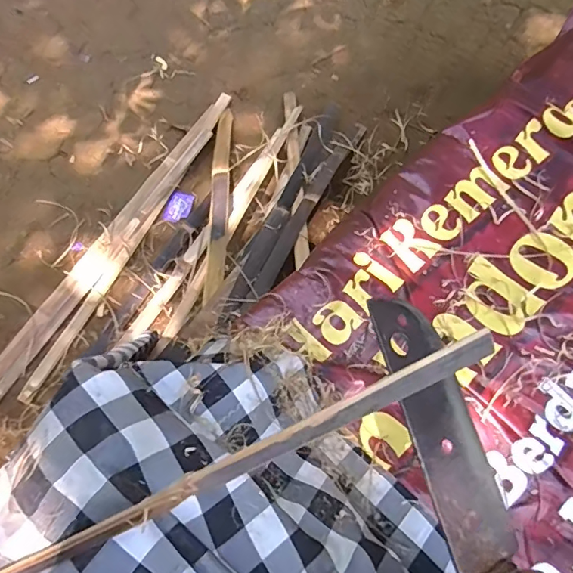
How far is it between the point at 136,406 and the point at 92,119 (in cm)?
107.8

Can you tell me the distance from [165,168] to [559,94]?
0.84 metres

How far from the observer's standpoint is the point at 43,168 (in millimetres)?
1209

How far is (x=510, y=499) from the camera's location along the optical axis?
1.768 feet

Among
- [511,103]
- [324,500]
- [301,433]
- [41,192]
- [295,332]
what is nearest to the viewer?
[301,433]

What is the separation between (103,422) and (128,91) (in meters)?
1.13

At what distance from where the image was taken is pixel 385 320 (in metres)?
0.41

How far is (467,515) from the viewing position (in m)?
0.35

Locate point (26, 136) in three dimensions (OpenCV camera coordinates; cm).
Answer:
(-67.2, -38.7, 123.3)

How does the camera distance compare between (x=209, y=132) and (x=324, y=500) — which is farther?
(x=209, y=132)

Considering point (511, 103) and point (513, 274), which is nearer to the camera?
point (513, 274)

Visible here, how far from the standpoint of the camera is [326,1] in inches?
54.98

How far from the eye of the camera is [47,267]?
1.11 metres

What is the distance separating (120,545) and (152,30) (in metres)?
1.39

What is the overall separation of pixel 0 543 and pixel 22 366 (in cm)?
75.2

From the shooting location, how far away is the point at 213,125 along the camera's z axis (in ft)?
3.99

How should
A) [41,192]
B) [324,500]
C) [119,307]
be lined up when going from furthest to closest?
[41,192]
[119,307]
[324,500]

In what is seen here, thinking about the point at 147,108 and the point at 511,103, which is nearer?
the point at 511,103

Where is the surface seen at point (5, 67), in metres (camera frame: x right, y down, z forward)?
(-0.764, -0.595, 1.300)

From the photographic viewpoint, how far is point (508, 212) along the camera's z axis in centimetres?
66.9

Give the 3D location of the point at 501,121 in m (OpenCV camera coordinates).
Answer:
(0.322, -0.247, 0.715)

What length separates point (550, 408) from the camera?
0.57 m

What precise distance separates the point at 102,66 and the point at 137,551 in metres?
1.31
